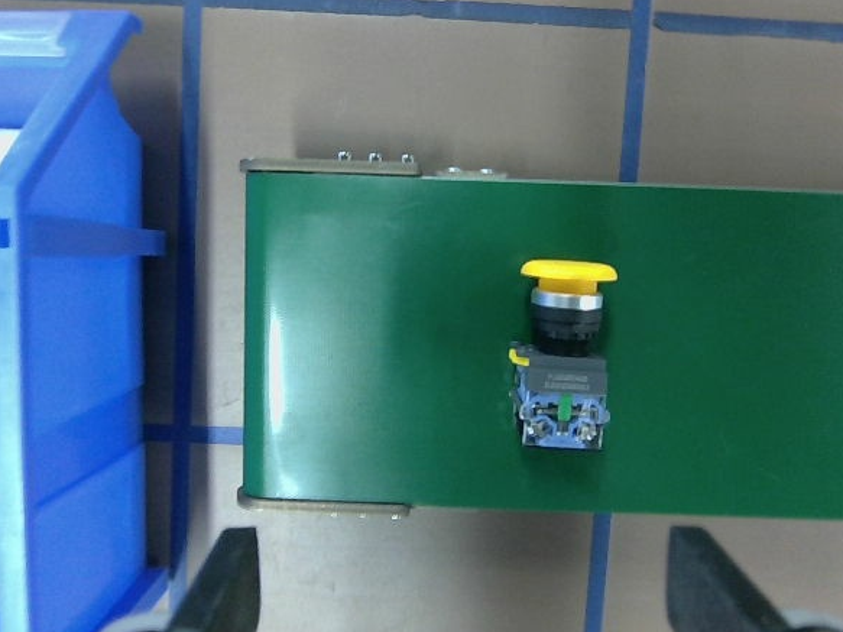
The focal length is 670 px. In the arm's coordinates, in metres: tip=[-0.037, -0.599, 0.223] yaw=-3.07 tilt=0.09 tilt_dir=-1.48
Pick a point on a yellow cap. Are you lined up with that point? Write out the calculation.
Yellow cap: at (560, 275)
Where the gripper would land: (448, 416)
Error right in the image ≈ 0.051 m
Error up in the image ≈ 0.064 m
Image right, in the arm's axes = (cos(yaw), sin(yaw)) = (cos(-3.07), sin(-3.07)) = (-0.997, -0.072)
Image up, in the arm's axes = (-sin(yaw), cos(yaw)) = (0.072, -0.997)
Move = error right * image right + error up * image up = 0.051 * (-0.997, -0.072) + 0.064 * (0.072, -0.997) = (-0.046, -0.067) m
Goal = tip + move = (-0.037, -0.599) + (-0.046, -0.067) = (-0.083, -0.666) m
Length of the move = sqrt((-0.046)^2 + (-0.067)^2) = 0.081 m
Lined up (within 0.02 m)? 0.081 >= 0.02, so no
